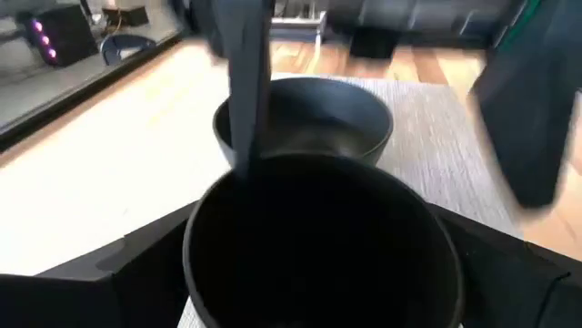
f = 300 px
jaw alignment to the dark cup located at (320, 250) ... right: 0.3 cm, down: 3.1 cm
the dark cup located at (320, 250) observed depth ... 14.2 cm
